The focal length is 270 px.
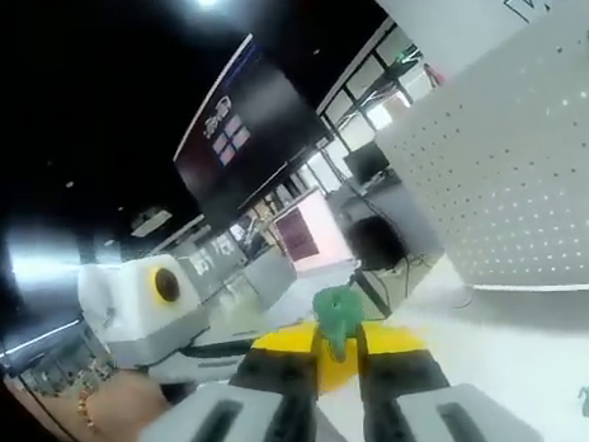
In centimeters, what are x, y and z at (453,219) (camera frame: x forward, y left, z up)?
(39.3, -26.4, -0.1)

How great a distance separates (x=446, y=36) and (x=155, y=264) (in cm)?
293.9

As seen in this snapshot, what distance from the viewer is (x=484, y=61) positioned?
0.201 m

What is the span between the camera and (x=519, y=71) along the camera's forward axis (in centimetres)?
17.1

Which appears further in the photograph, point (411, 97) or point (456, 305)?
point (411, 97)

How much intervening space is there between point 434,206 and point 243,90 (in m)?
0.535

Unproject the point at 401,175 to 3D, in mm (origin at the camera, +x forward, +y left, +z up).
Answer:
(442, -188, 78)

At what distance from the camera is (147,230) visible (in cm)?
548.4

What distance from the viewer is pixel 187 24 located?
1.664 metres

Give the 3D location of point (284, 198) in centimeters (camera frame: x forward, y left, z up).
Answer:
(427.9, 15.2, 35.1)

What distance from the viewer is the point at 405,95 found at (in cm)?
358.0

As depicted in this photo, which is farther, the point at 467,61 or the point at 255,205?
the point at 467,61

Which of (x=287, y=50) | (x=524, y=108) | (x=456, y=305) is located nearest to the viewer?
(x=524, y=108)

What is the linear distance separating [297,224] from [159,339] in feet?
2.422

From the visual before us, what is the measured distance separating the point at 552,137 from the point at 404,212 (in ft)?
8.101

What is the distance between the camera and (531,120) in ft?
0.631

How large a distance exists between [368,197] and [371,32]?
2.479m

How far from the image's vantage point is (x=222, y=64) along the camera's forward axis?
2.453 m

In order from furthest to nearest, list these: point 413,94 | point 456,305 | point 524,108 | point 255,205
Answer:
point 413,94, point 255,205, point 456,305, point 524,108

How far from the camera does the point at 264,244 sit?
511.6 centimetres

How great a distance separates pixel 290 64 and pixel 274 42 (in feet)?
2.078

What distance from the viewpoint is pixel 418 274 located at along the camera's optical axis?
2315mm

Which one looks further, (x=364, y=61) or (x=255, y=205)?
(x=364, y=61)
